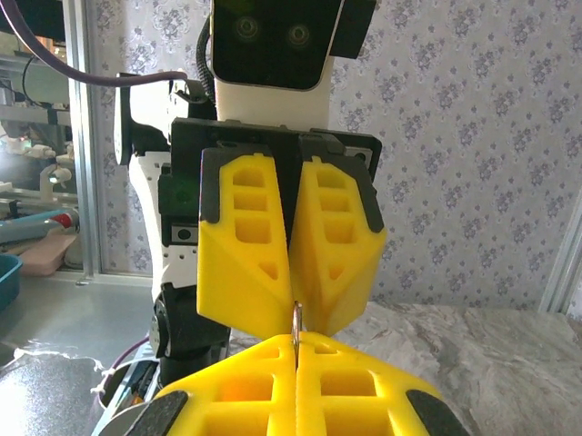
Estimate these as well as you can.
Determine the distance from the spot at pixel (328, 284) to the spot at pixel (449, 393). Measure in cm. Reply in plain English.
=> Approximately 51.0 cm.
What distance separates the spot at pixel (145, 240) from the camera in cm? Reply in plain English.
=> Maybe 72.8 cm.
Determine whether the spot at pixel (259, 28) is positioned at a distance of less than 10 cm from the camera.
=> No
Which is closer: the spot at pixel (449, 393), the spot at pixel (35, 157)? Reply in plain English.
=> The spot at pixel (449, 393) sits closer.
